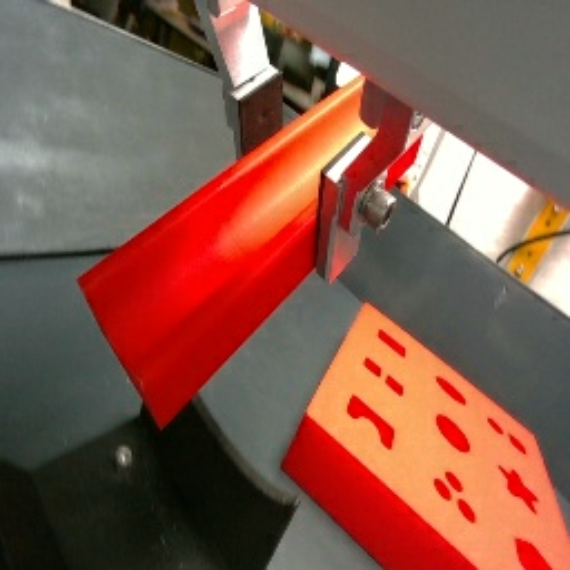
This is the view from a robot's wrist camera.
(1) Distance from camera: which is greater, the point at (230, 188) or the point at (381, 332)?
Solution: The point at (381, 332)
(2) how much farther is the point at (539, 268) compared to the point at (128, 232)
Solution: ~140 mm
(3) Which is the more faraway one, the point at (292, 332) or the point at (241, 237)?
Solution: The point at (292, 332)
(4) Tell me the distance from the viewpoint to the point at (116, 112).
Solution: ~404 mm
